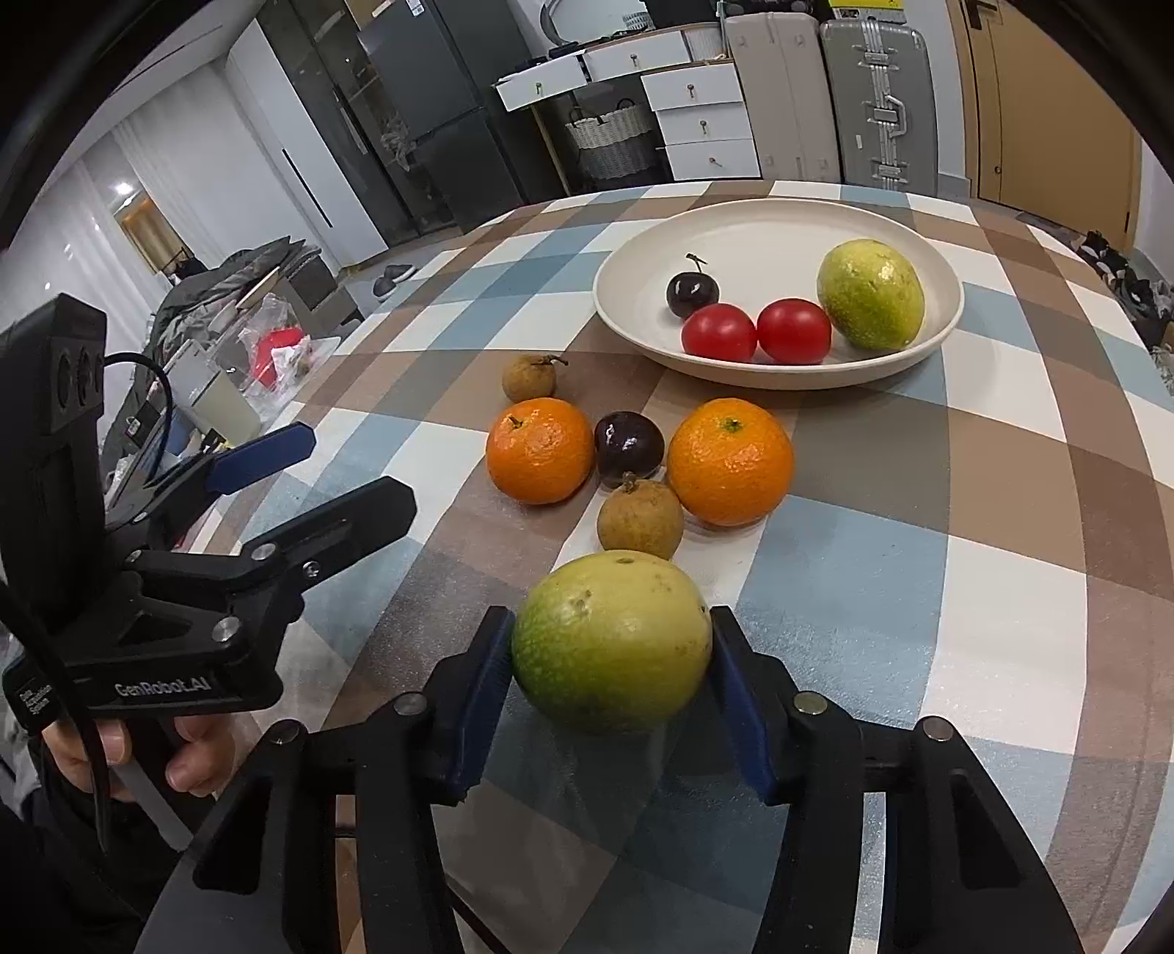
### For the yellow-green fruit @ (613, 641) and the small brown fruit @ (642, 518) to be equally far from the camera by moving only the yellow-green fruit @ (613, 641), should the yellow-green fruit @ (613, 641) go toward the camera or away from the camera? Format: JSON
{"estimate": "away from the camera"}

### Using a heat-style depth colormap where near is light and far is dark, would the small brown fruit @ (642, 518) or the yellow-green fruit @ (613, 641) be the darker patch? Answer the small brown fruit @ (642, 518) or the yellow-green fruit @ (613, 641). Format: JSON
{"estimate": "the small brown fruit"}

